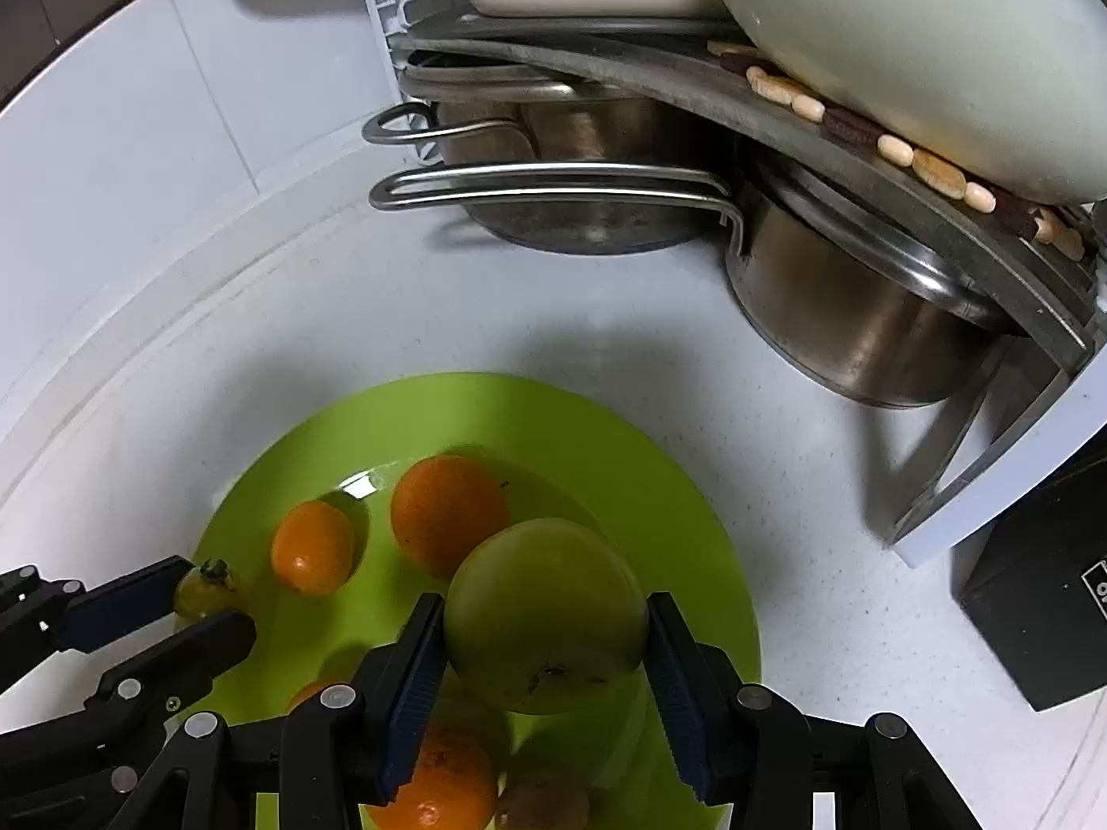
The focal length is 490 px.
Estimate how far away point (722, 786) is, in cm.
6.1
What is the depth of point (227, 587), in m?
0.126
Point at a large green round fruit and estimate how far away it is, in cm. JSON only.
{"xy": [544, 612], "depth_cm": 9.5}
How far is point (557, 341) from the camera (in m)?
0.225
